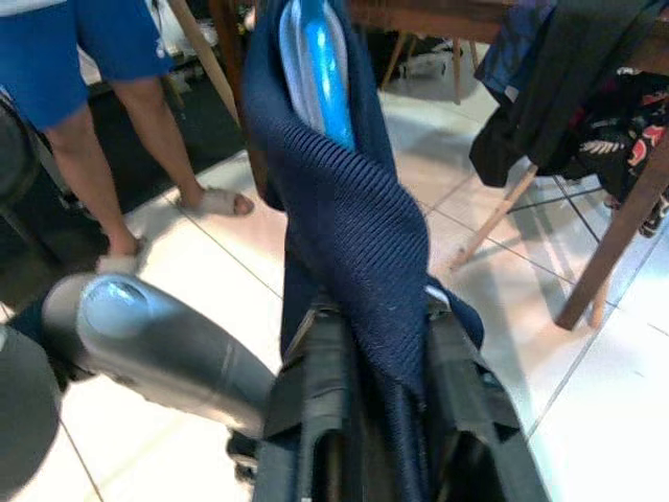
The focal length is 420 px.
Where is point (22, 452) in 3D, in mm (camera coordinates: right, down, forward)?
(-185, 125, 249)

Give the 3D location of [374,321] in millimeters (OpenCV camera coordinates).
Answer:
(7, 13, 71)

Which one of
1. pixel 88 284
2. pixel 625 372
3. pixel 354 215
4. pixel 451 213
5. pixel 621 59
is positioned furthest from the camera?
pixel 451 213

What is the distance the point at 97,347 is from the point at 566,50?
717 millimetres

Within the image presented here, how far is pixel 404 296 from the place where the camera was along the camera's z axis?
72mm

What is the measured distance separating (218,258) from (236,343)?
823 mm

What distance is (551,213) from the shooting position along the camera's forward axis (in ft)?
3.877

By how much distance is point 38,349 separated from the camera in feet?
0.917

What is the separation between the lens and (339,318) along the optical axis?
7.2cm

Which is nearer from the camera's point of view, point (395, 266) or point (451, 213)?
point (395, 266)

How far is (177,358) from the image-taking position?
1.169 ft

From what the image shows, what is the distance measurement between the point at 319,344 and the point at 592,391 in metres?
0.976

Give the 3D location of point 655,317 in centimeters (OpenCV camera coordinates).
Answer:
(71.6, 16.7, 92.9)

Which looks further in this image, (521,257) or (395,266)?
(521,257)

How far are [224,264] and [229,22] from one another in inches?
24.50

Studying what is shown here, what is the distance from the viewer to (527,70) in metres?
0.695

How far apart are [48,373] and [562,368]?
3.021 ft

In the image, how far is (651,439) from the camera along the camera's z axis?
0.771 m

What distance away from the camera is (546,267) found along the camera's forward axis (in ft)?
3.475

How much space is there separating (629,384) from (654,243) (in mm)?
418

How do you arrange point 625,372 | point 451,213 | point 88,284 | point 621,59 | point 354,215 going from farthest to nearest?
point 451,213
point 625,372
point 621,59
point 88,284
point 354,215

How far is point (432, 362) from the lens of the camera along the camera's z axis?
6.7 centimetres

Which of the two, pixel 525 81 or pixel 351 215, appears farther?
pixel 525 81
